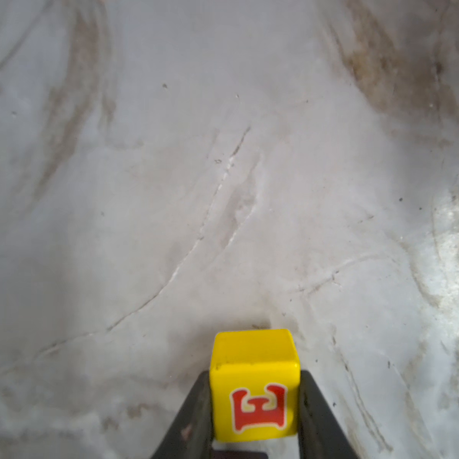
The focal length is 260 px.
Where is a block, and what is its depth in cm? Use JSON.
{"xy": [254, 364], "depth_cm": 8.5}
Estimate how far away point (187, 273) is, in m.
0.106
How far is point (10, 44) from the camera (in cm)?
10.2
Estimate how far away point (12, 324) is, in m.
0.108
